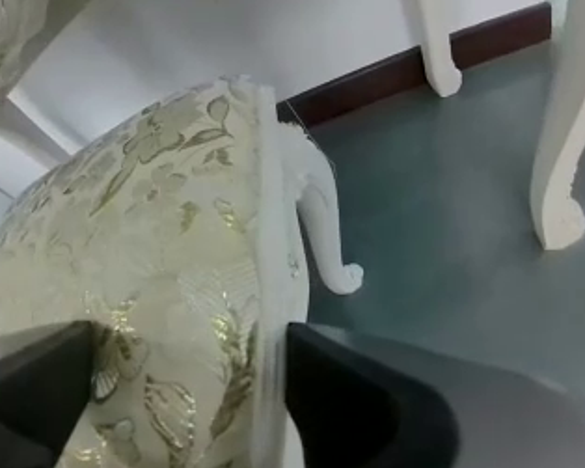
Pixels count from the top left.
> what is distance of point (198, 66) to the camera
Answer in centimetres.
54.0 centimetres
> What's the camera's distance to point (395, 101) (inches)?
25.2 inches
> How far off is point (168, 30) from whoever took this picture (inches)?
17.7 inches
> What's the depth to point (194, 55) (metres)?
0.513 metres
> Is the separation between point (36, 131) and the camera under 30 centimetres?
no
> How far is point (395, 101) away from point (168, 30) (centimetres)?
53.9 centimetres
